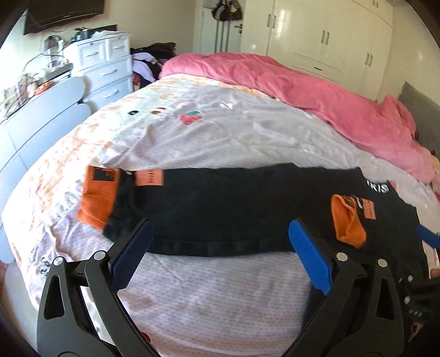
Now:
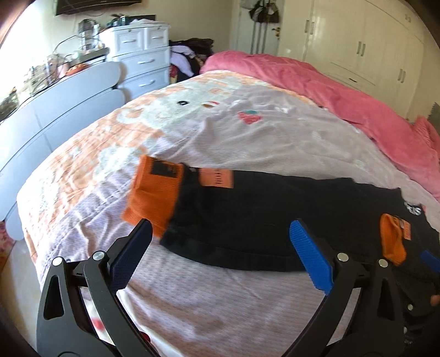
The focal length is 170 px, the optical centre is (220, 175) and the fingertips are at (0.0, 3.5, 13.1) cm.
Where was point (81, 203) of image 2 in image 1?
[50, 212]
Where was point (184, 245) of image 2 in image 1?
[120, 235]
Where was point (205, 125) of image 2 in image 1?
[146, 131]
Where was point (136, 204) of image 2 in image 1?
[85, 205]
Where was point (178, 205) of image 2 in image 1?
[116, 203]
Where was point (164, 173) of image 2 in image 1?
[103, 178]
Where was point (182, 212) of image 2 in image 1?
[118, 208]
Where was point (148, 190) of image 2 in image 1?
[92, 194]
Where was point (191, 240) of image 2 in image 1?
[125, 231]
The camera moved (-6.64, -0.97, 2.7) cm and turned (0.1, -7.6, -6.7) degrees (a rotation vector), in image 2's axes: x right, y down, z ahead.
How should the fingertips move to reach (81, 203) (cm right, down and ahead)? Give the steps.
Same point in image 1: (50, 212)
Lens distortion: too large to triangulate
Depth ≈ 16.6 cm
Right of the camera ≈ -18.4 cm
Down from the camera ≈ 3.8 cm
From the fingertips = (right, down, depth) − fingertips = (-18.4, 3.8, 16.6) − (0.0, 3.5, 13.1) = (-18.4, 0.3, 3.5) cm
Is that point where the fingertips would close? no
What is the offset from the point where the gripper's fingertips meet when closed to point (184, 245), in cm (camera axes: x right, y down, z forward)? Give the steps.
Same point in image 1: (120, 235)
Lens distortion: too large to triangulate
Depth ≈ 14.8 cm
Right of the camera ≈ -3.4 cm
Down from the camera ≈ 6.7 cm
From the fingertips = (right, down, depth) − fingertips = (-3.4, 6.7, 14.8) − (0.0, 3.5, 13.1) = (-3.4, 3.2, 1.7) cm
Is that point where the fingertips would close? no
